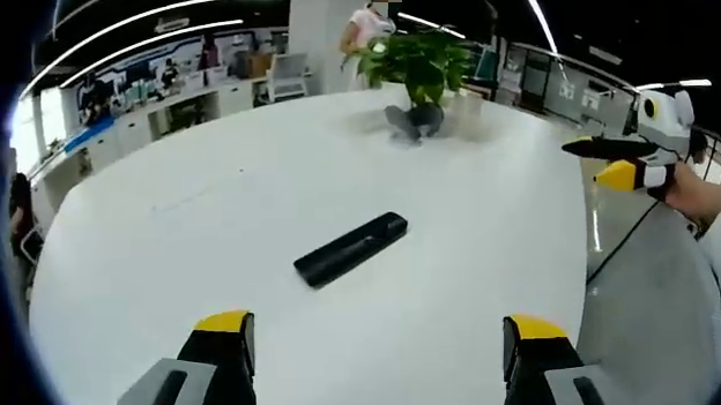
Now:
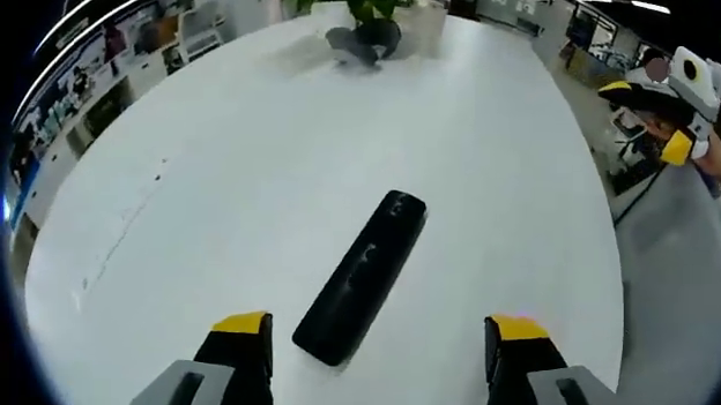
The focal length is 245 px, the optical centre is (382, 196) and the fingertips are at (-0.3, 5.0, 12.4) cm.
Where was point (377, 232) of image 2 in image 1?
[372, 229]
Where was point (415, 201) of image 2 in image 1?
[402, 220]
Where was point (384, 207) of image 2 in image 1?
[382, 219]
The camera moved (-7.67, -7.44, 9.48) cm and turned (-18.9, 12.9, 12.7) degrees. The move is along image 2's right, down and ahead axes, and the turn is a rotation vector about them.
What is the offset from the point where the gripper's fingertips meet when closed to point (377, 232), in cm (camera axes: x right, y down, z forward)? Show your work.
In image 1: (372, 229)
Lens distortion: small
Corrected for the turn = (372, 229) rotated by (18.9, -12.9, -12.7) degrees = (314, 155)
Parallax in y = 155 - 232 = -77 px
Pixels from centre = 155 - 196 = -41 px
Depth = (focal length * move down - pixels from centre * move ahead) / parallax = (245 * (-7.44) - (-41) * 9.48) / (-77) = (-1822.8 - (-388.68)) / (-77) = -1434.12 / (-77) = 18.6 cm
Right of the camera = (x - centre x) * depth / focal length = (377 - 382) * 18.6 / 245 = -0.4 cm
Down from the camera = (y - centre y) * depth / focal length = (232 - 196) * 18.6 / 245 = 2.7 cm
Offset = (right, down, depth) - fingertips = (-0.4, 2.7, 18.6) - (-0.3, 5.0, 12.4) = (-0.1, -2.3, 6.2) cm
If I closed now, would that point be between the fingertips? no
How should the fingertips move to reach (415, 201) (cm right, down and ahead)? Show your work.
In image 1: (402, 220)
Lens distortion: small
Corrected for the turn = (402, 220) rotated by (18.9, -12.9, -12.7) degrees = (342, 139)
Parallax in x = 342 - 415 = -73 px
Pixels from centre = 342 - 382 = -40 px
Depth = (focal length * move right - pixels from centre * move ahead) / parallax = (245 * (-7.67) - (-40) * 9.48) / (-73) = (-1879.15 - (-379.2)) / (-73) = -1499.95 / (-73) = 20.5 cm
Right of the camera = (x - centre x) * depth / focal length = (415 - 382) * 20.5 / 245 = 2.8 cm
Down from the camera = (y - centre y) * depth / focal length = (201 - 196) * 20.5 / 245 = 0.4 cm
Offset = (right, down, depth) - fingertips = (2.8, 0.4, 20.5) - (-0.3, 5.0, 12.4) = (3.1, -4.6, 8.1) cm
If I closed now, would that point be between the fingertips? no
